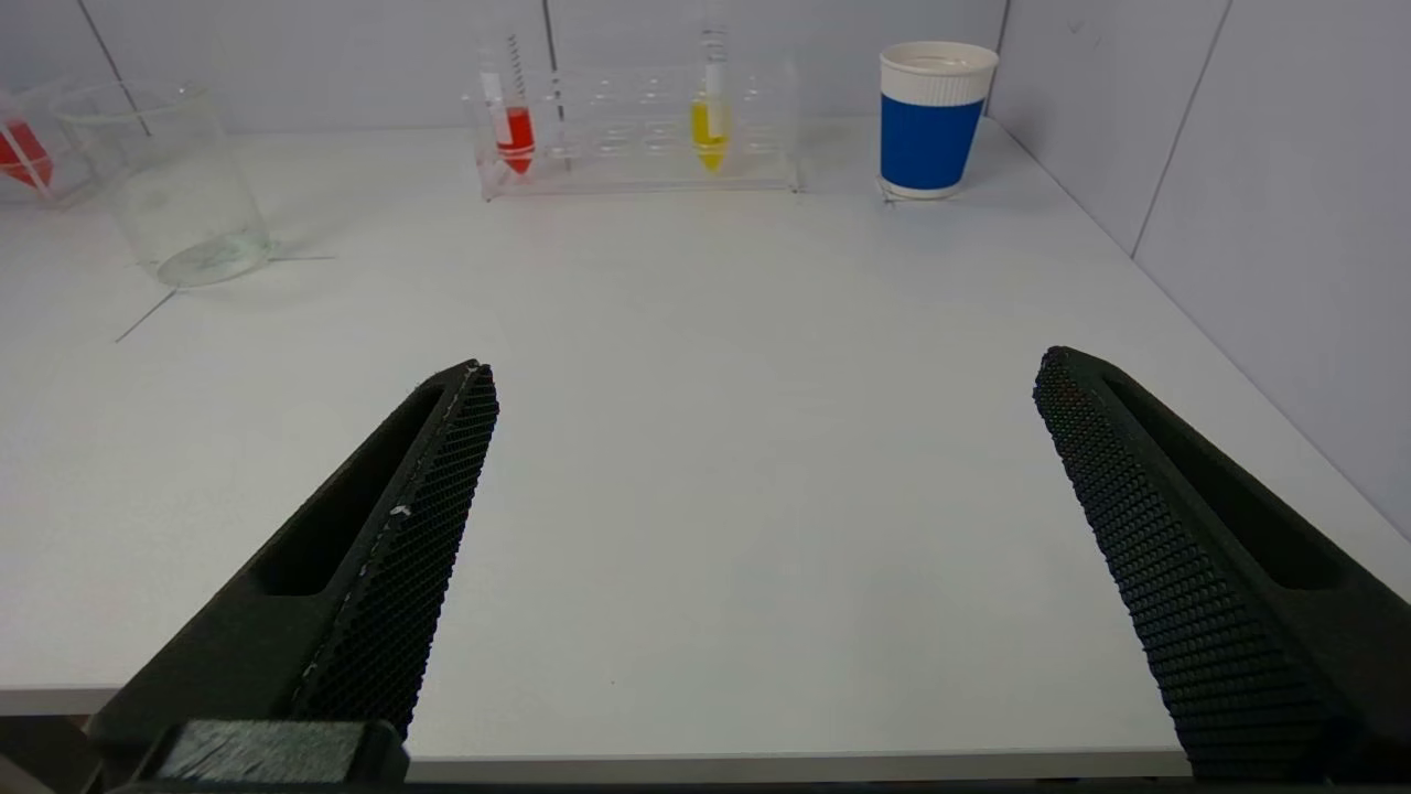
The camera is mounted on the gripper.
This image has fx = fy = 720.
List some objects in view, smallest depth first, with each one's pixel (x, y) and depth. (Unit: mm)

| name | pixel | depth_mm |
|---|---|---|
| clear plastic beaker | [171, 180] | 405 |
| blue paper cup | [934, 94] | 462 |
| test tube | [502, 77] | 492 |
| test tube | [710, 109] | 504 |
| clear test tube rack | [598, 130] | 577 |

